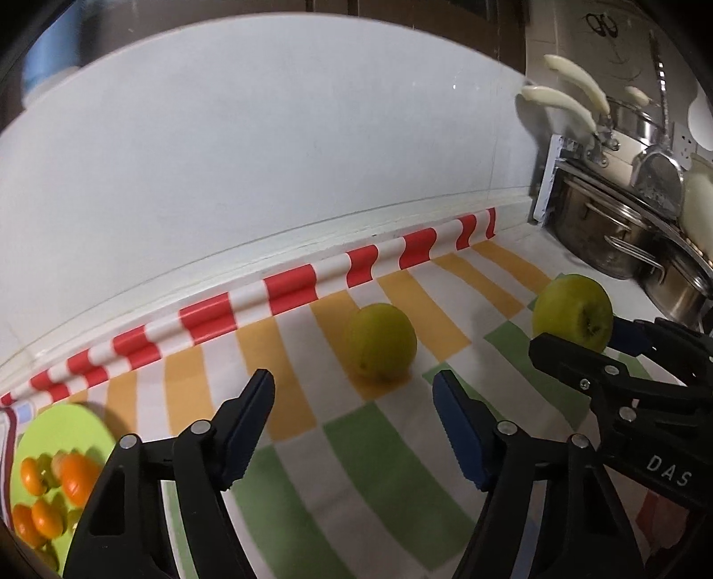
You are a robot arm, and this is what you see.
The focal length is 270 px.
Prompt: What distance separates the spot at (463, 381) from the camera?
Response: 18 centimeters

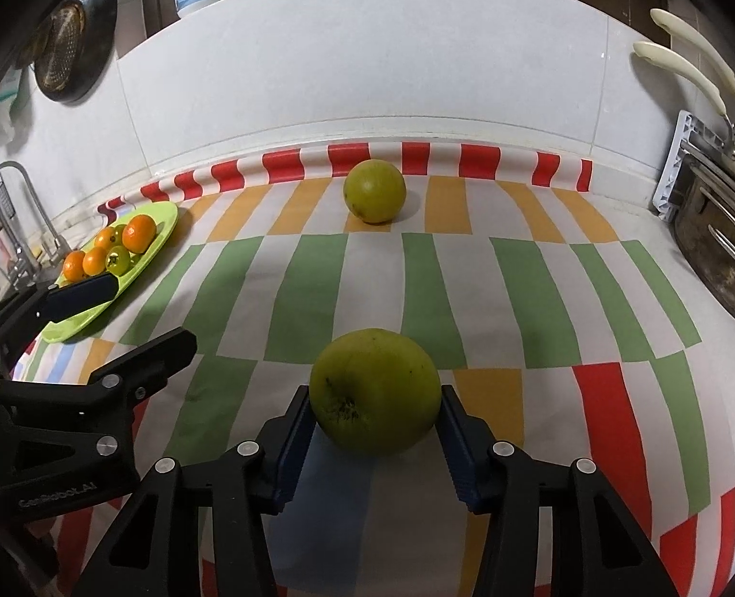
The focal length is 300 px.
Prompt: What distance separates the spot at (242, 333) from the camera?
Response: 17 centimeters

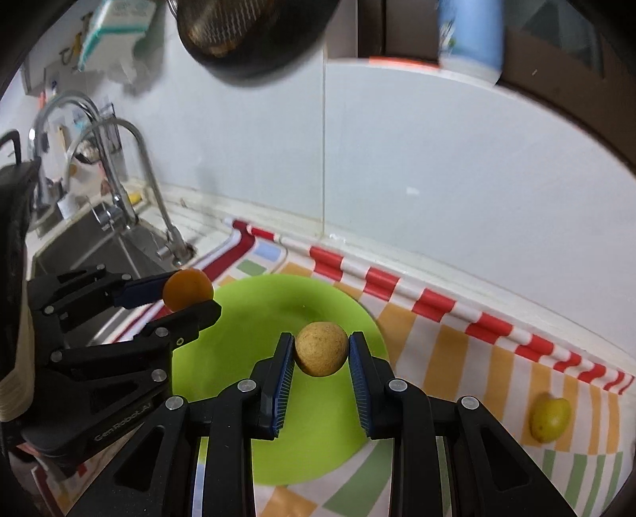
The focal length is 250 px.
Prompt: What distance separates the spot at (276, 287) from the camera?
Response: 28 centimeters

